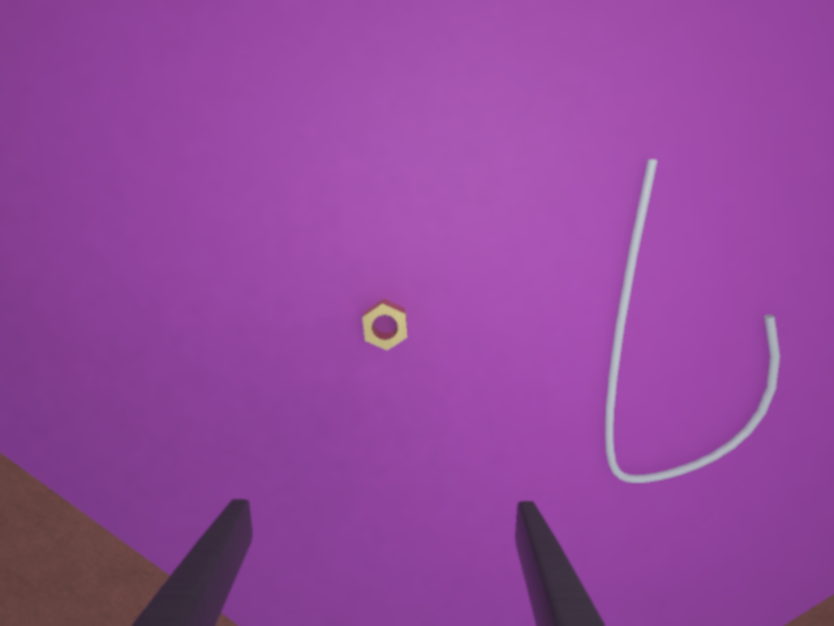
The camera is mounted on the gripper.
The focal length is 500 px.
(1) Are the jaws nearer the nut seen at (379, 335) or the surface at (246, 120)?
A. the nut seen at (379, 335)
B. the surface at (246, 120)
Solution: A
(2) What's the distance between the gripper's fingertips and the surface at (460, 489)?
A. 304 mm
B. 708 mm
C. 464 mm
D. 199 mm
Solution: A
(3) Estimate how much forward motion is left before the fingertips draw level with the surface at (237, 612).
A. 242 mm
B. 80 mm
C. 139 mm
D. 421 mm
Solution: A
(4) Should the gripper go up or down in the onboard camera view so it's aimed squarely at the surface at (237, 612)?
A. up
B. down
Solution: B
